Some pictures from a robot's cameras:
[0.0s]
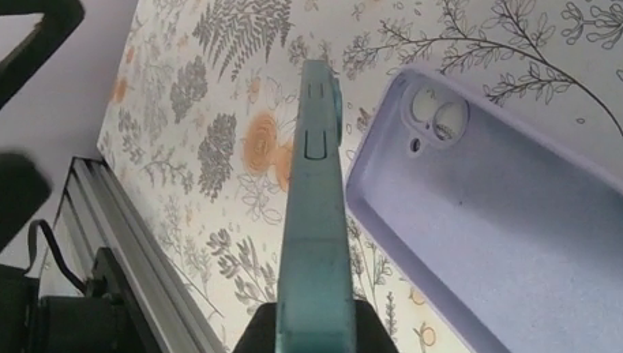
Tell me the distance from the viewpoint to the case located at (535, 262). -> 20.1 centimeters
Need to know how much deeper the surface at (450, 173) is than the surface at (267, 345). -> 15.8 centimeters
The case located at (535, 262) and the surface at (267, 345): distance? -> 14.8 centimeters
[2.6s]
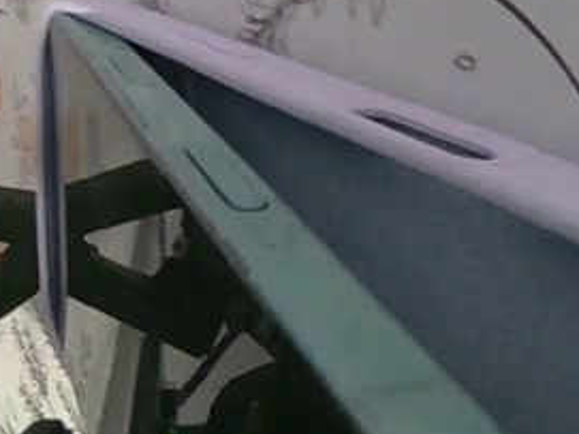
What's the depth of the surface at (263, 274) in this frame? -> 8.6 centimeters
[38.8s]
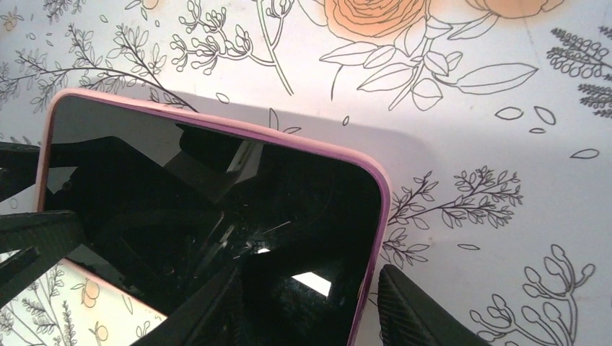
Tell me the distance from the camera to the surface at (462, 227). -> 9.2 centimeters
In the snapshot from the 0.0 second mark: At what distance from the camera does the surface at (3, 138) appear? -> 66.7 centimeters
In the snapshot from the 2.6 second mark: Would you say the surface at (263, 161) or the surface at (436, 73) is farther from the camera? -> the surface at (263, 161)
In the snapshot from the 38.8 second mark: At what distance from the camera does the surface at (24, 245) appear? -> 10.9 centimeters
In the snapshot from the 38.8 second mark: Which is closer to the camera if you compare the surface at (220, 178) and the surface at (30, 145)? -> the surface at (220, 178)
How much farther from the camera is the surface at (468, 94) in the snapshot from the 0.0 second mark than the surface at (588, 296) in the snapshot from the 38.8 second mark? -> 15.1 centimeters
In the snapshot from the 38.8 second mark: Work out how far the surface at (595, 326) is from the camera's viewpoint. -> 8.1 centimeters
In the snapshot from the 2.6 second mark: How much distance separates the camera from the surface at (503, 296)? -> 10.3 centimeters
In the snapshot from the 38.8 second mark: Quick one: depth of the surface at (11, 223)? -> 10.4 centimeters
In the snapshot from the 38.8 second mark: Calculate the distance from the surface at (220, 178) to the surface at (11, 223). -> 7.1 centimeters
